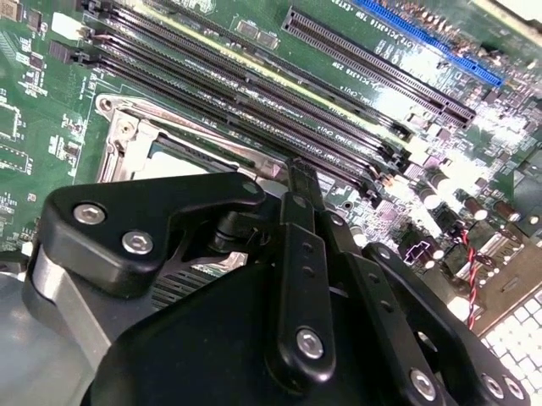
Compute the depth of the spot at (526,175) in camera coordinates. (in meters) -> 0.16 meters
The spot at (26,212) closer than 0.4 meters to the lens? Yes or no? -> yes
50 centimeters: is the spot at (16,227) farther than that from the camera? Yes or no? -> no
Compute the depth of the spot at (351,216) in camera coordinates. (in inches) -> 7 inches
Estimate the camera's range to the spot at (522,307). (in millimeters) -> 155 millimeters
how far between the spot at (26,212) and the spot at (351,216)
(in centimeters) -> 18 centimeters
